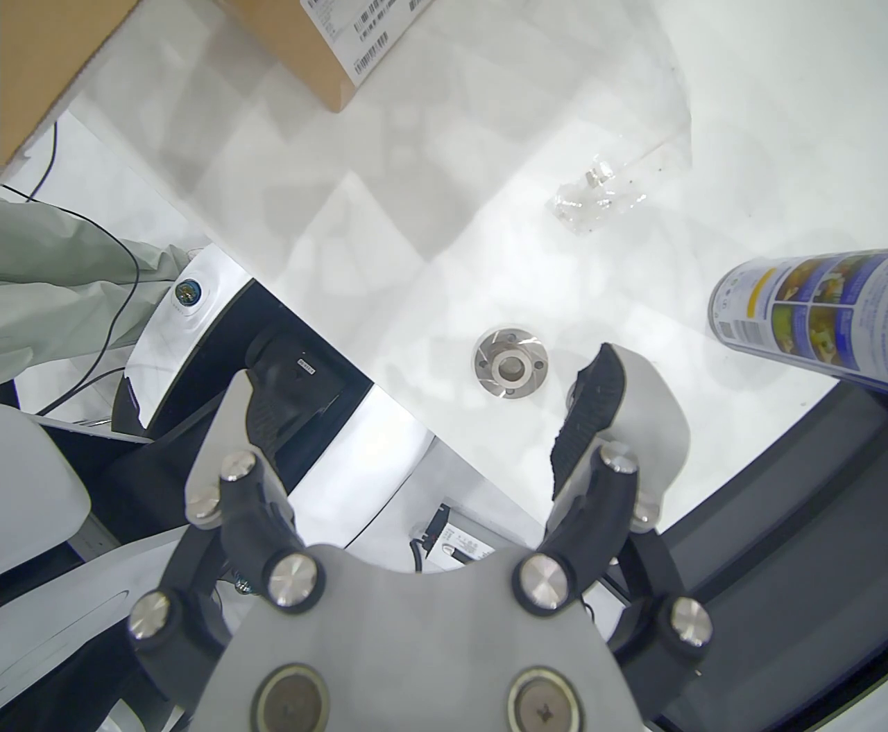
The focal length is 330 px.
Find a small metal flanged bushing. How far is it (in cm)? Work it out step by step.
Location: (510, 359)
Edge pixels: (474, 363), (548, 363)
Size in pixels = 548 - 474 = 74 px
Physical size ~ 5.8 cm
Depth = focal length * physical size / size in pixels = 330 * 5.8 / 74 = 25.9 cm
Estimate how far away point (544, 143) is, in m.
0.235
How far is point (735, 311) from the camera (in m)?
0.199
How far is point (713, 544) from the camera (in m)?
0.743
